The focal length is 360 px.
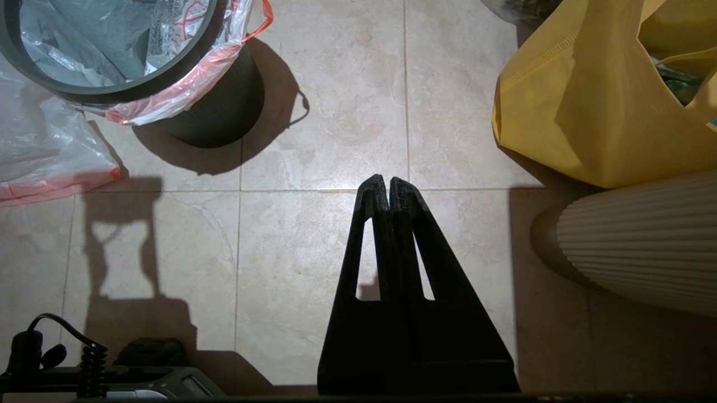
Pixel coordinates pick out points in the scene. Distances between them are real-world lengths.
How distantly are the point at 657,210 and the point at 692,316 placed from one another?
411 millimetres

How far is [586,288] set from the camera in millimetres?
624

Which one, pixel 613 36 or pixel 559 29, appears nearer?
pixel 613 36

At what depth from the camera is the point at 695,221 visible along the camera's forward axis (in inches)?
12.84

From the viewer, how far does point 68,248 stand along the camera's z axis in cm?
64.4

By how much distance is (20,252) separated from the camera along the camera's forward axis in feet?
2.11

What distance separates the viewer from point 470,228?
63.8cm

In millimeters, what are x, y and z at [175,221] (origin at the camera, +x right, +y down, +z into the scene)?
(-329, 39, 648)

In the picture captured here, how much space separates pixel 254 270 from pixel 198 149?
0.810 ft

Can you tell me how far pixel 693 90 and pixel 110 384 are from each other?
0.75m

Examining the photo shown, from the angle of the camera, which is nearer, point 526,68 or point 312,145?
point 526,68

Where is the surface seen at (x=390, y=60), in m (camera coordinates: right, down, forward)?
(0.059, -0.262, 0.677)

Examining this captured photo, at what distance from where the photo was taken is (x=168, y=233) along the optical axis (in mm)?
646

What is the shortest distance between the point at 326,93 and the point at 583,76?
1.348 ft

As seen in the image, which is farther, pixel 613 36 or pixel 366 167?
pixel 366 167

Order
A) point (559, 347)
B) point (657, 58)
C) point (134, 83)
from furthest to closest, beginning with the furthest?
point (559, 347) → point (657, 58) → point (134, 83)

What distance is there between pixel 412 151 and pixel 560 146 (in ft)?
0.78

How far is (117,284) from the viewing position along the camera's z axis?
0.64m

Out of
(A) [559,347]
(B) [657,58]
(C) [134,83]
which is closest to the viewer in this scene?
(C) [134,83]

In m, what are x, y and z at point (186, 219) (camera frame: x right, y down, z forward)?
(-0.309, 0.034, 0.649)

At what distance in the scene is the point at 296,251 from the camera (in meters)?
0.64

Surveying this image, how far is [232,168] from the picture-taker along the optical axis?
0.66 meters

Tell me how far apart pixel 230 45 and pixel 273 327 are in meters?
0.45
